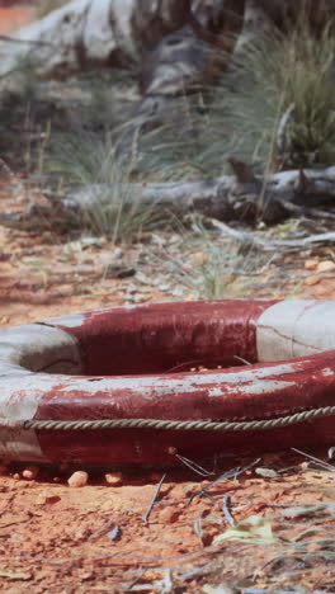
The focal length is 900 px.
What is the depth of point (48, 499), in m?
2.260
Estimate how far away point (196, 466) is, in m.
2.303
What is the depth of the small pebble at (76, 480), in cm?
233.4
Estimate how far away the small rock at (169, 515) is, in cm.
209.4
